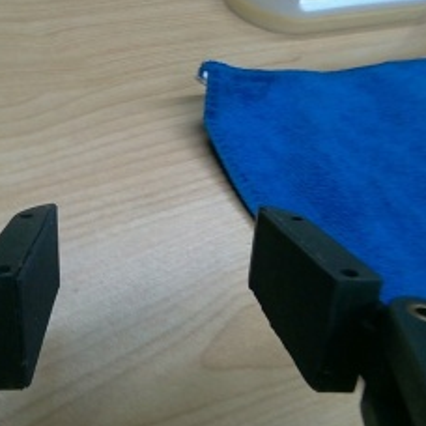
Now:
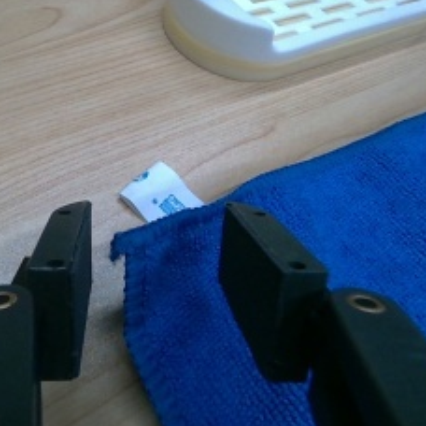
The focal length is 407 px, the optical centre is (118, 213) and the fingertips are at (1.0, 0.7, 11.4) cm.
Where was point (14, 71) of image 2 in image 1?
[128, 13]
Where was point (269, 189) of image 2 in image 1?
[295, 80]
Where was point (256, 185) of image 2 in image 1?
[285, 75]
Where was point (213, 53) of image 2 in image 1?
[257, 9]
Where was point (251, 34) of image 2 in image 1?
out of view
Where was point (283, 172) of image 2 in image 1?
[304, 74]
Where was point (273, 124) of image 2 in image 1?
[299, 56]
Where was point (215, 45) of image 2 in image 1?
[258, 3]
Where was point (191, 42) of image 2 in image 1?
[241, 2]
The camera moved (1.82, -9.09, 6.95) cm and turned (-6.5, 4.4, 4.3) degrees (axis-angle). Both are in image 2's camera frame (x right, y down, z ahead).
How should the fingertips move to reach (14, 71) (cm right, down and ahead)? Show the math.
In image 1: (128, 13)
Lens distortion: small
With the camera's turn undone = (128, 13) rotated by (6.5, -4.4, -4.3) degrees = (78, -48)
Parallax in y = -48 - 71 = -119 px
Pixels from centre = -48 - 213 = -261 px
Depth = (focal length × move down - pixels from centre × move ahead) / parallax = (407 × (-9.09) - (-261) × 6.95) / (-119) = (-3699.63 - (-1813.95)) / (-119) = -1885.68 / (-119) = 15.8 cm
Right of the camera = (x - centre x) × depth / focal length = (14 - 118) × 15.8 / 407 = -4.0 cm
Down from the camera = (y - centre y) × depth / focal length = (71 - 213) × 15.8 / 407 = -5.5 cm
From the fingertips = (right, down, depth) - fingertips = (-4.0, -5.5, 15.8) - (1.0, 0.7, 11.4) = (-5.0, -6.2, 4.4) cm
Is that point where the fingertips would close? no
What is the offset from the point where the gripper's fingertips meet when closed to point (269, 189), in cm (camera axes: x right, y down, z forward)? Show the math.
In image 1: (295, 80)
Lens distortion: small
With the camera's turn undone = (295, 80) rotated by (6.5, -4.4, -4.3) degrees = (254, 19)
Parallax in y = 19 - 189 = -170 px
Pixels from centre = 19 - 213 = -194 px
Depth = (focal length × move down - pixels from centre × move ahead) / parallax = (407 × (-9.09) - (-194) × 6.95) / (-170) = (-3699.63 - (-1348.3)) / (-170) = -2351.33 / (-170) = 13.8 cm
Right of the camera = (x - centre x) × depth / focal length = (269 - 118) × 13.8 / 407 = 5.1 cm
Down from the camera = (y - centre y) × depth / focal length = (189 - 213) × 13.8 / 407 = -0.8 cm
From the fingertips = (right, down, depth) - fingertips = (5.1, -0.8, 13.8) - (1.0, 0.7, 11.4) = (4.1, -1.5, 2.4) cm
Is that point where the fingertips would close? no
